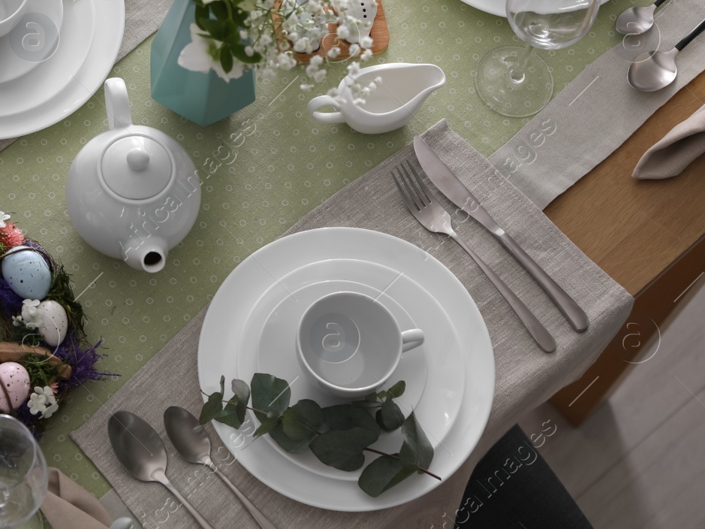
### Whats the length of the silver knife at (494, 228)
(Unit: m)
Physically, the silver knife at (494, 228) is about 0.236 m in length.

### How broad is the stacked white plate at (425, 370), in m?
The breadth of the stacked white plate at (425, 370) is about 0.259 m.

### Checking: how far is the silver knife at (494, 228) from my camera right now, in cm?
The distance between the lens and the silver knife at (494, 228) is 127.6 cm.

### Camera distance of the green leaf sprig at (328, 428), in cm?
The green leaf sprig at (328, 428) has a depth from the camera of 117.9 cm.

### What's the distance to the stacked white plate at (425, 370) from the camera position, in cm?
Relative to the camera, the stacked white plate at (425, 370) sits at a depth of 121.9 cm.

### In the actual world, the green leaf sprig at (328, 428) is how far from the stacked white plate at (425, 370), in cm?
The stacked white plate at (425, 370) lies at a distance from the green leaf sprig at (328, 428) of about 10.7 cm.

